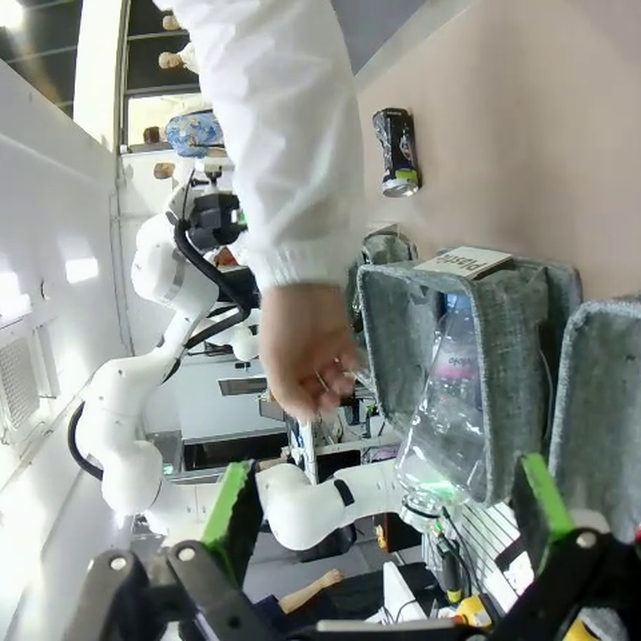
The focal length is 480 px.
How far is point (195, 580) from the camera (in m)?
0.089
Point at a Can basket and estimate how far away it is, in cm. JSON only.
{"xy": [617, 402], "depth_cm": 32.0}
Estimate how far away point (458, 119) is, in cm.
55.5
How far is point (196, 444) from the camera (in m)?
5.296
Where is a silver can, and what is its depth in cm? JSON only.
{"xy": [397, 150], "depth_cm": 67.0}
